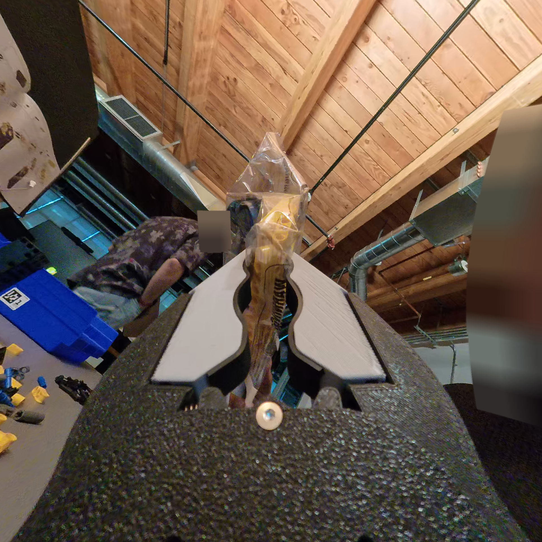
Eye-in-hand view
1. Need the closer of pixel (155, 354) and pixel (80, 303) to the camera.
pixel (155, 354)
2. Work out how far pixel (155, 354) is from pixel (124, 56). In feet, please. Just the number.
15.0
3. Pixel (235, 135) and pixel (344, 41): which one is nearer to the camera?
pixel (344, 41)
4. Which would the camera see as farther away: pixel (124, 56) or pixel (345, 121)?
pixel (124, 56)
